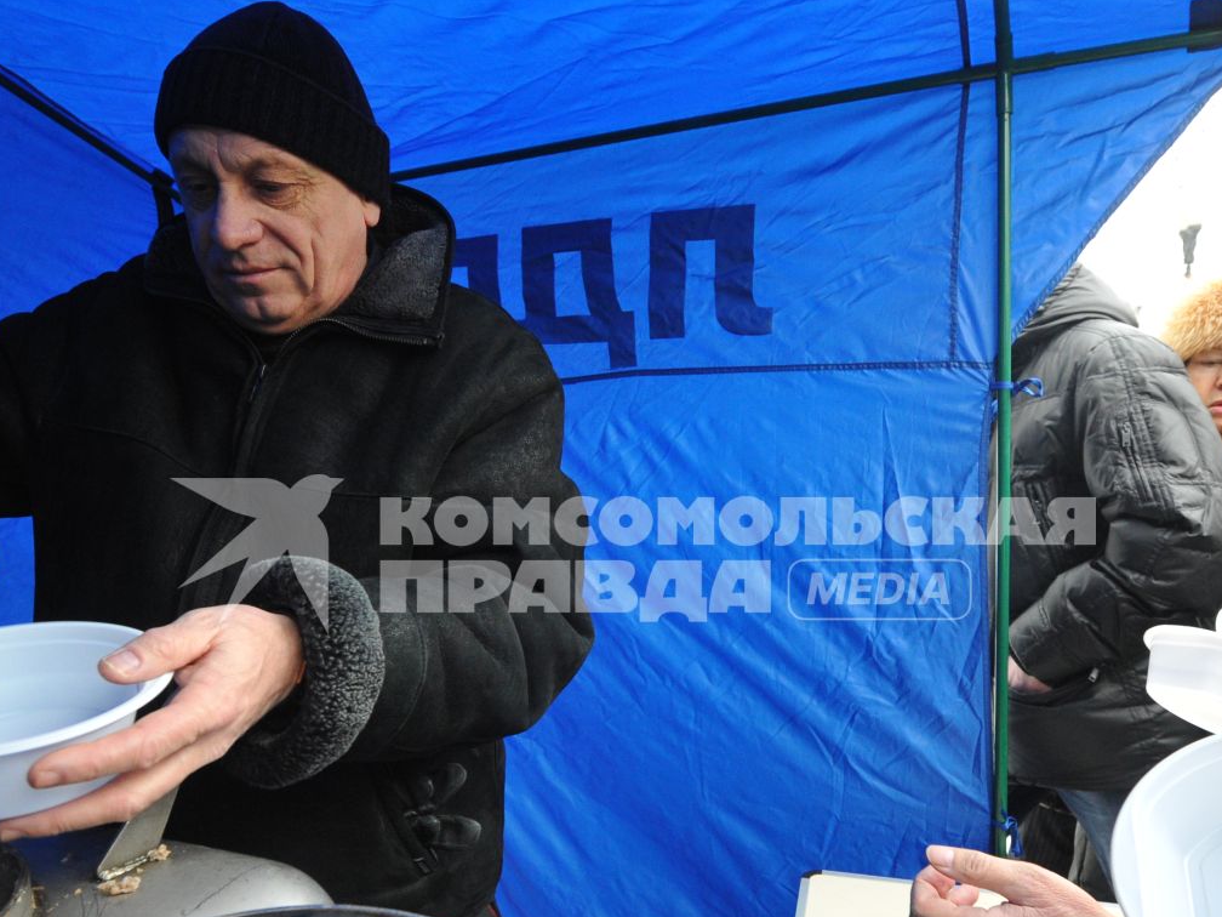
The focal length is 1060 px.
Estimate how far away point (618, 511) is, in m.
1.499
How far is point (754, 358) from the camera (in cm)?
136.7
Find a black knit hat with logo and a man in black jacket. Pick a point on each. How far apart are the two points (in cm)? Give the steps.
Black knit hat with logo: at (278, 94), depth ≈ 87.1 cm
Man in black jacket: at (210, 450), depth ≈ 92.3 cm
Offset across the image ≈ 29.8 cm
Depth offset = 92.3 - 87.1 = 5.2 cm
Total distance = √(offset across the image² + depth offset²) = √(29.8² + 5.2²) = 30.3 cm
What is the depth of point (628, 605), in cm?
149.2
